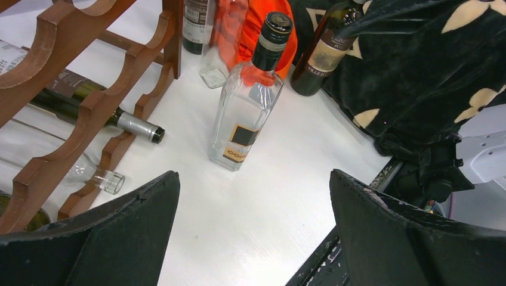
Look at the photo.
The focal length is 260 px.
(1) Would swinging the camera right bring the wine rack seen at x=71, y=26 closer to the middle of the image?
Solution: no
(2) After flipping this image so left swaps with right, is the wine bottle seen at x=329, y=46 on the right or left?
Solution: left
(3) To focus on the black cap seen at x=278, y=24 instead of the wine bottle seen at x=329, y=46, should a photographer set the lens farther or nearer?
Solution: nearer
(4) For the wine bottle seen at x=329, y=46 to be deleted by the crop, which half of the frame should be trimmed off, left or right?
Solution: right
